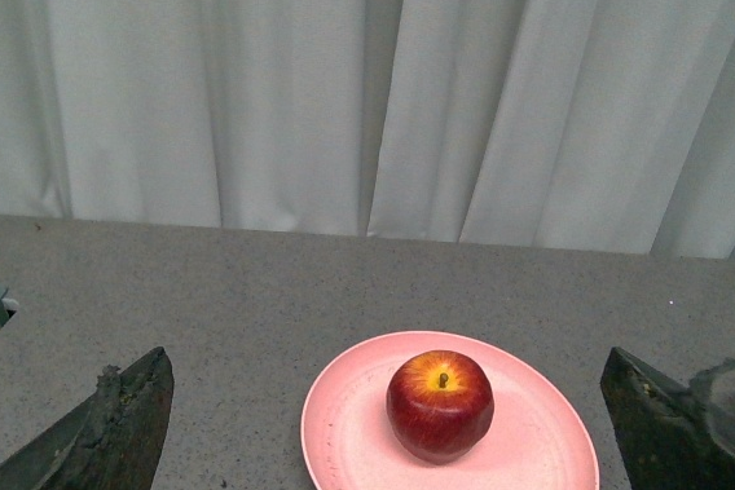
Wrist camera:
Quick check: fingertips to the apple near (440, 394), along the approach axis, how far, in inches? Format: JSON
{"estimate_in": 7.8}

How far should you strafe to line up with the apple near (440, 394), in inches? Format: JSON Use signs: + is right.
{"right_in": 2.6}

